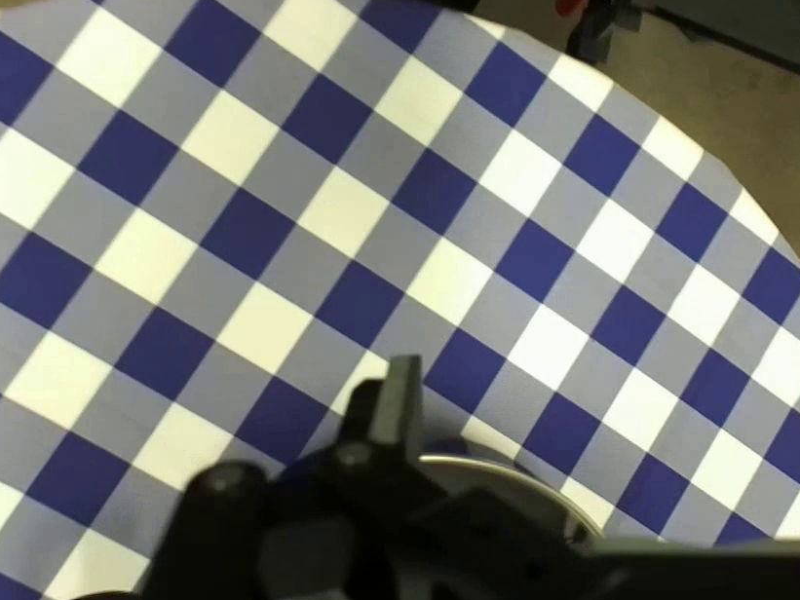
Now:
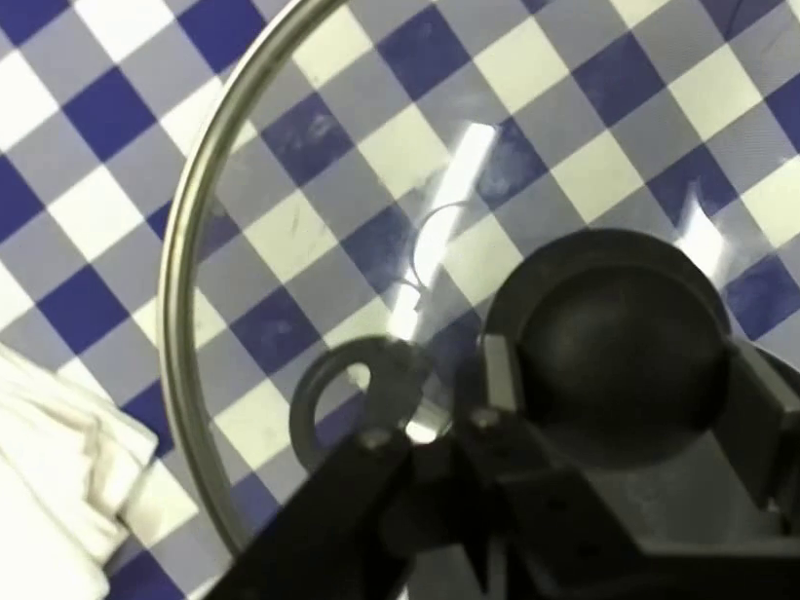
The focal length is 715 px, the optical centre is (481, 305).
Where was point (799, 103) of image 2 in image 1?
[423, 193]
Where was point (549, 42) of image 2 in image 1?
[162, 222]
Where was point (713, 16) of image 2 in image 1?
[311, 144]
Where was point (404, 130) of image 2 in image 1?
[47, 358]
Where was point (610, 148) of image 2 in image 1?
[265, 297]
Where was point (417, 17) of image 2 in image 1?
[14, 246]
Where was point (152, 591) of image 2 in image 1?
out of view
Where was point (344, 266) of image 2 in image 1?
[38, 516]
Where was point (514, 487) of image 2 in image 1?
on the gripper
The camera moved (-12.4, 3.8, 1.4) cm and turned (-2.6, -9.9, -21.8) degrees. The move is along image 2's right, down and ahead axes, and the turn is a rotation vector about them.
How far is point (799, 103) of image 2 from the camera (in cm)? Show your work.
Match in image 1: (423, 193)
Lens distortion: small
With the camera's turn undone = (423, 193) rotated by (2.6, 9.9, 21.8) degrees = (597, 169)
Disparity in x = 597 - 799 = -202 px
Pixels from centre = 597 - 481 = 116 px
Depth = (focal length * move right - pixels from centre * move ahead) / disparity = (715 * (-12.4) - 116 * 1.4) / (-202) = (-8866 - 162.4) / (-202) = -9028.4 / (-202) = 44.7 cm
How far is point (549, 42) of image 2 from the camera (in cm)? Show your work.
Match in image 1: (162, 222)
Lens distortion: small
With the camera's turn undone = (162, 222) rotated by (2.6, 9.9, 21.8) degrees = (352, 110)
Disparity in x = 352 - 549 = -197 px
Pixels from centre = 352 - 481 = -129 px
Depth = (focal length * move right - pixels from centre * move ahead) / disparity = (715 * (-12.4) - (-129) * 1.4) / (-197) = (-8866 - (-180.6)) / (-197) = -8685.4 / (-197) = 44.1 cm
